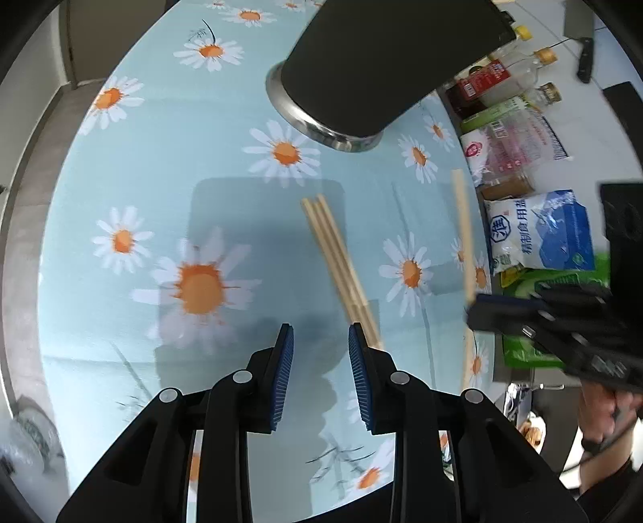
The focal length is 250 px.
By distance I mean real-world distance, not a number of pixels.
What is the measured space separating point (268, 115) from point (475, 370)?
1.062ft

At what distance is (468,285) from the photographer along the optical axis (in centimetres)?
23.9

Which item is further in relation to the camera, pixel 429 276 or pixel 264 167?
pixel 429 276

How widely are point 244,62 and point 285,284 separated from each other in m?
0.192

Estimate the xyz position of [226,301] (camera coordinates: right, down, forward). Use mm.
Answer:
(-51, 17, 124)

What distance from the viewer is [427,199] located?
0.735 feet

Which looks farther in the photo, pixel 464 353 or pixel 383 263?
pixel 464 353

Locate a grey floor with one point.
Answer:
[24,200]

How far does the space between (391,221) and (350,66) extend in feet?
0.400

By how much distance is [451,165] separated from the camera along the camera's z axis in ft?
0.878

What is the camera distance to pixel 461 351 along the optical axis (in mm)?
217

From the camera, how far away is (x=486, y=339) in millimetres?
249

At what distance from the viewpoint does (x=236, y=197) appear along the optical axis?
0.441 ft

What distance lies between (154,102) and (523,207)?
406 mm

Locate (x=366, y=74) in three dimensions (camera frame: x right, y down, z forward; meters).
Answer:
(0.027, -0.118, 0.115)

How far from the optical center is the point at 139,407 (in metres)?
0.088

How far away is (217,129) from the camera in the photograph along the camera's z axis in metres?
0.133

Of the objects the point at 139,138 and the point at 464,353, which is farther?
the point at 464,353

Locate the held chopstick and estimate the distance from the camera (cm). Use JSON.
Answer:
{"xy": [462, 225], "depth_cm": 25.1}
